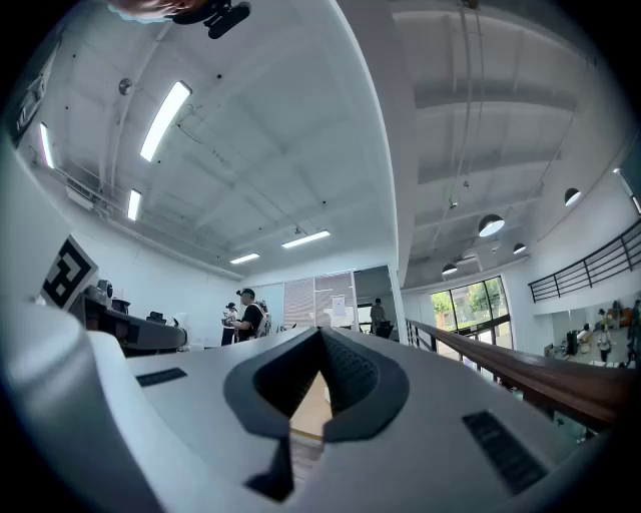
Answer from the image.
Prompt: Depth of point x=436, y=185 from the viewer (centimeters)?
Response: ~258.8cm.

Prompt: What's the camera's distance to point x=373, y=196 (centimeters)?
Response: ~307.2cm.

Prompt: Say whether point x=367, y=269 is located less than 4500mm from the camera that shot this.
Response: Yes.

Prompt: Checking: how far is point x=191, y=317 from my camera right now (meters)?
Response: ~3.935m.

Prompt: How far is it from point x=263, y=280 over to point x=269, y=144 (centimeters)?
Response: ~408.2cm.

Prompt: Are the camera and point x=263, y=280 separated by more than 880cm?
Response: No.

